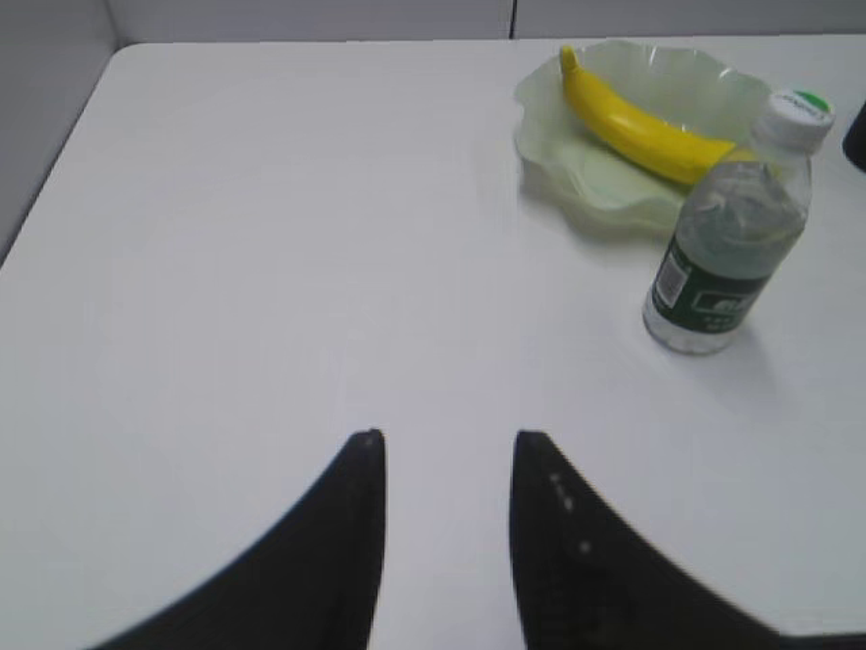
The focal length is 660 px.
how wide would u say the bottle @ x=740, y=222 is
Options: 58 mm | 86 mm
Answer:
58 mm
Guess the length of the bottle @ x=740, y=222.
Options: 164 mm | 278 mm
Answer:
164 mm
